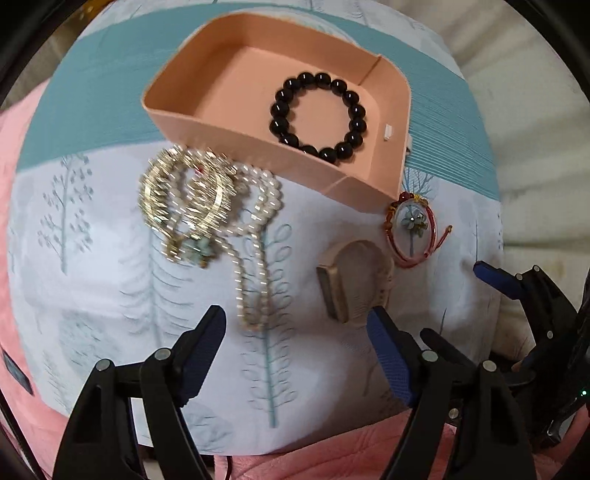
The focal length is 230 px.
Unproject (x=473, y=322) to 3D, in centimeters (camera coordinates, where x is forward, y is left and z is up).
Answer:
(21.5, -23.3, -9.3)

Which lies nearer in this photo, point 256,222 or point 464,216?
point 256,222

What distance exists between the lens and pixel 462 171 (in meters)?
0.208

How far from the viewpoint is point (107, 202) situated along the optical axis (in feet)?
0.427

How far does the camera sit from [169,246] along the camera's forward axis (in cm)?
14.2

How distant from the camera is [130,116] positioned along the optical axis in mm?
131

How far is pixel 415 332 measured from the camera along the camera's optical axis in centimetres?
19.0

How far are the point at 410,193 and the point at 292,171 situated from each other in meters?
0.111

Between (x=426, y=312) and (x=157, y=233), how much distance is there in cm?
24.6

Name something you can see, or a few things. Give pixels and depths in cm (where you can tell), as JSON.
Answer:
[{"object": "beige watch", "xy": [350, 281], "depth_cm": 17.3}, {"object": "red cord bracelet", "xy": [413, 229]}, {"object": "cloth", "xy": [92, 277]}, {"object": "peach box", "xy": [207, 126], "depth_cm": 10.7}, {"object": "black bead bracelet", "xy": [319, 118]}]

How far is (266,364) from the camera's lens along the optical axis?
0.522ft

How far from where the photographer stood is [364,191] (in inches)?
5.21

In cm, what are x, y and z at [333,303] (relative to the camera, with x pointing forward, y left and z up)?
(15.1, -2.7, -3.6)

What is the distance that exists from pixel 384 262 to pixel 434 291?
0.086 m

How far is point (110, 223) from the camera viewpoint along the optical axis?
0.131 m

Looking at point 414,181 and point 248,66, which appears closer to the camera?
point 248,66

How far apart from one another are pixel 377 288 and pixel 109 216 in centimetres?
22.2

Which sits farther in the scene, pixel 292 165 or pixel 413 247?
pixel 413 247
